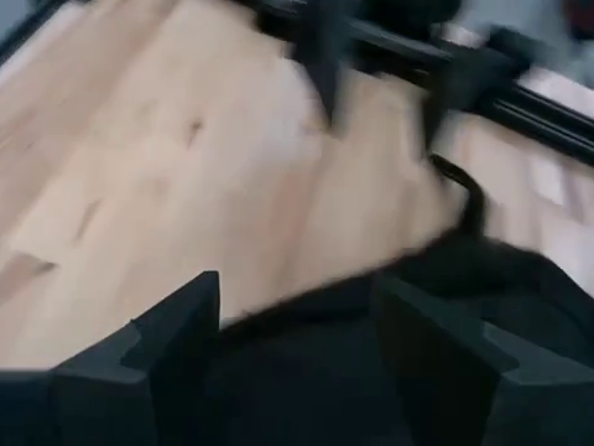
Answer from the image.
1. 900 millimeters — is the spot at pixel column 282, row 248 closer than that to the camera?
(1) No (2) Yes
2
2. The spot at pixel column 94, row 125 or the spot at pixel column 281, row 150, farther from camera?
(1) the spot at pixel column 94, row 125 (2) the spot at pixel column 281, row 150
2
3. Camera-to-spot at pixel column 177, row 203 range?
(1) 339 millimeters (2) 186 millimeters (3) 56 millimeters (4) 102 millimeters
1
4. What's the depth to the spot at pixel column 82, row 176?
(1) 84 millimeters (2) 204 millimeters (3) 131 millimeters (4) 319 millimeters
4
5. I'd like the distance from the camera to the spot at pixel column 50, row 191.
(1) 303 millimeters (2) 146 millimeters (3) 70 millimeters
1
